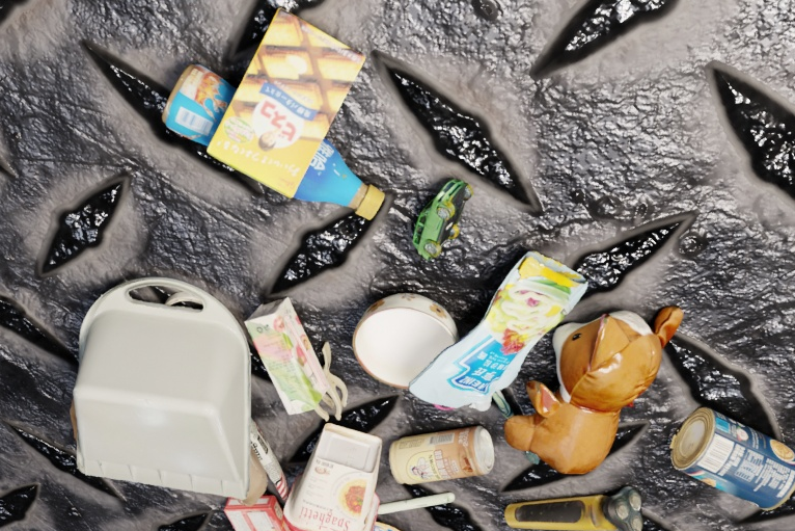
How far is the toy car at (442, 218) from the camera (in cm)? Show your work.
Edges: (471, 186), (417, 251)
Physical span ≈ 8.2 cm
Apparent span = √((471 − 417)² + (251 − 186)²) = 85 px
Focal length ≈ 950 px
Distance from the camera = focal length × physical span ÷ apparent span = 950 × 8.2 ÷ 85 = 91.6 cm
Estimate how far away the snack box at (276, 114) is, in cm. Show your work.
Edges: (321, 29), (244, 174)
Physical span ≈ 14.5 cm
Apparent span = √((321 − 244)² + (174 − 29)²) = 164 px
Distance from the camera = focal length × physical span ÷ apparent span = 950 × 14.5 ÷ 164 = 84.0 cm
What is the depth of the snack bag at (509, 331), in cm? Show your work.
Edges: (565, 265), (439, 407)
Physical span ≈ 19.4 cm
Apparent span = √((565 − 439)² + (407 − 265)²) = 190 px
Distance from the camera = focal length × physical span ÷ apparent span = 950 × 19.4 ÷ 190 = 97.0 cm
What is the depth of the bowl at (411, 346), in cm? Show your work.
Edges: (365, 371), (437, 303)
Physical span ≈ 10.7 cm
Apparent span = √((437 − 365)² + (371 − 303)²) = 99 px
Distance from the camera = focal length × physical span ÷ apparent span = 950 × 10.7 ÷ 99 = 102.7 cm
